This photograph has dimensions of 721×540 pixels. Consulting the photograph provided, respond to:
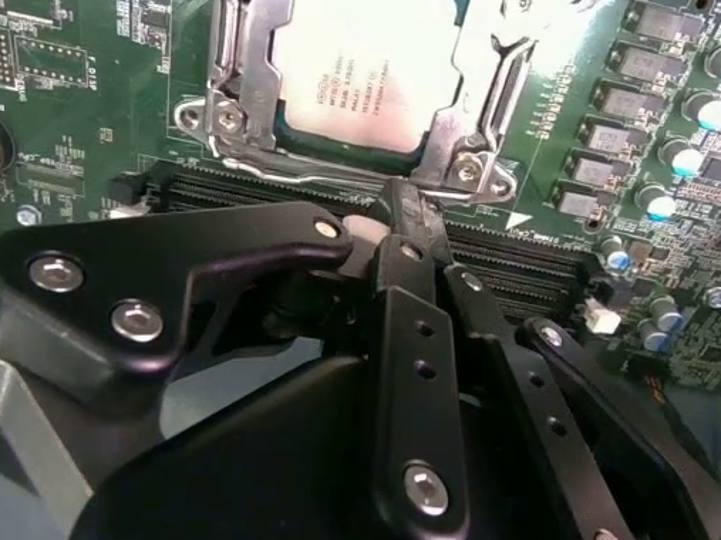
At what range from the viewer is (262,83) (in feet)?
0.495

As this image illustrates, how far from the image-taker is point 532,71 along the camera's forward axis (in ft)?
0.493

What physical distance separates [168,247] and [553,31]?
116 millimetres

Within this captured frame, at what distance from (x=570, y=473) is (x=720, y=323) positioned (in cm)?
15.4

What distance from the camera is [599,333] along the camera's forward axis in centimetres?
17.9

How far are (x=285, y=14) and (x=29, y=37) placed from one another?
0.249 ft

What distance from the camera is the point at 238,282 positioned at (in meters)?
0.093

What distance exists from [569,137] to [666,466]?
99 millimetres

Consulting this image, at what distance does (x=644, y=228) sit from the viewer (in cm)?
17.6

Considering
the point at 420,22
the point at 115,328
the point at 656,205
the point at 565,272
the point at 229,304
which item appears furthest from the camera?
the point at 565,272

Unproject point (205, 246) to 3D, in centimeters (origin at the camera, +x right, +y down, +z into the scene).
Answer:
(-2.4, -0.4, 8.9)

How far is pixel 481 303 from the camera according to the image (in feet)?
0.389

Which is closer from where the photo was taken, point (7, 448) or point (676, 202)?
point (7, 448)

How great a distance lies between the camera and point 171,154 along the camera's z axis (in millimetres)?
173

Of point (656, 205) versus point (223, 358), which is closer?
point (223, 358)

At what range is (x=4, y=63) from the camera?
160mm

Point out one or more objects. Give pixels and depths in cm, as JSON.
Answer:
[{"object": "cpu", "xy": [371, 56], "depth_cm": 14.4}, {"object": "green motherboard", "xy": [71, 34], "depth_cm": 15.4}]

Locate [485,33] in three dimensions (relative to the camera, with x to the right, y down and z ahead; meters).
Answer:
(0.032, -0.060, 0.140)
